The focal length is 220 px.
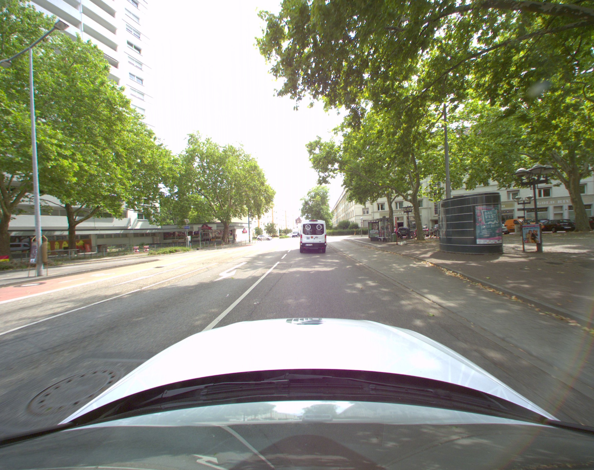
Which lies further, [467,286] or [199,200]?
[199,200]

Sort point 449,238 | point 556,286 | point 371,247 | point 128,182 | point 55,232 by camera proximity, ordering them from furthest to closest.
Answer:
1. point 55,232
2. point 128,182
3. point 371,247
4. point 449,238
5. point 556,286

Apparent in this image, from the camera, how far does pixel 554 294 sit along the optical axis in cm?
448

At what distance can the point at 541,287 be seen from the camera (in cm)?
498

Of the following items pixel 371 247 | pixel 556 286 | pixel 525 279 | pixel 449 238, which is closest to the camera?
pixel 556 286

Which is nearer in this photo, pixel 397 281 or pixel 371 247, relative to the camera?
pixel 397 281

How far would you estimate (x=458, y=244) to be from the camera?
1085 centimetres

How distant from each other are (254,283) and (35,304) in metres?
5.65

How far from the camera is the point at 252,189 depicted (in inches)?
1373

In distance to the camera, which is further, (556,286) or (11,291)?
(11,291)

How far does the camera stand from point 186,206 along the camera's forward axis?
31.7 metres

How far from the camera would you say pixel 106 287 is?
24.9 feet

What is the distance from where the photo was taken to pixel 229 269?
32.4 feet

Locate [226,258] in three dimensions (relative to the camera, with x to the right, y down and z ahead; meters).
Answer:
(-5.03, 1.63, 14.93)

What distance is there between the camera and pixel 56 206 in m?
30.5

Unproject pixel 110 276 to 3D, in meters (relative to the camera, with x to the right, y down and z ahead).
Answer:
(-8.70, 1.92, 10.15)

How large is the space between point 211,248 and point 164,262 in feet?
49.8

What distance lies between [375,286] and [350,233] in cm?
4558

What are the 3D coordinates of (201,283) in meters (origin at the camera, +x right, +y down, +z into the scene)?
(-3.27, 1.59, 7.26)

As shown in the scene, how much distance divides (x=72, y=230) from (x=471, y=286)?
39274mm

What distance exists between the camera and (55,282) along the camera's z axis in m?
8.94

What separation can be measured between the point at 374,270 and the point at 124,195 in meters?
25.4

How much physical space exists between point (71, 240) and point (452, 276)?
128 ft
